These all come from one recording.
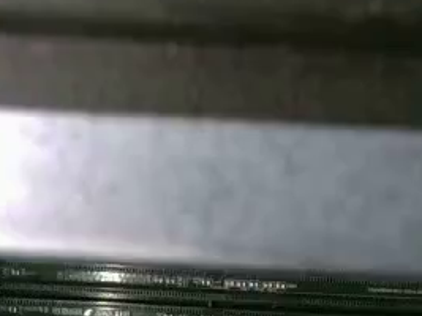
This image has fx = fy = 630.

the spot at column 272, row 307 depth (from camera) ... 172 millimeters
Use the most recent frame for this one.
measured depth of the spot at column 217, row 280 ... 175 millimeters
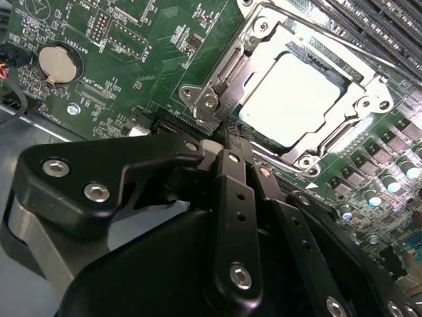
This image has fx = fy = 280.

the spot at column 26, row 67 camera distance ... 155 millimeters
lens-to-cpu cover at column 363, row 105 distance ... 150 millimeters
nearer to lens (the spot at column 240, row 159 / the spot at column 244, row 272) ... The spot at column 244, row 272
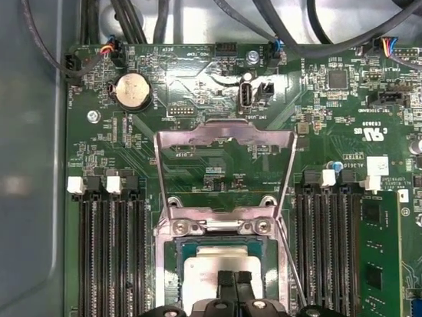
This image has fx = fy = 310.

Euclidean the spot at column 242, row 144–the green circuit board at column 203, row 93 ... 38 millimeters
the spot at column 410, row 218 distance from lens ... 177 millimeters
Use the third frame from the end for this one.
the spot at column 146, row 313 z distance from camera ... 177 millimeters
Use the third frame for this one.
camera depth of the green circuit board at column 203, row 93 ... 182 millimeters
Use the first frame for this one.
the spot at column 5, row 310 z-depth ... 180 millimeters
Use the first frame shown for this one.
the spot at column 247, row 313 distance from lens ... 173 millimeters
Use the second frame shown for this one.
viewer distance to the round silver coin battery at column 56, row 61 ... 146 millimeters
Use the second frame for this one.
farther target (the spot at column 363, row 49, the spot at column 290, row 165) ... The spot at column 290, row 165
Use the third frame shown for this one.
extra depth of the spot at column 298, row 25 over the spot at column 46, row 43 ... 37 millimeters
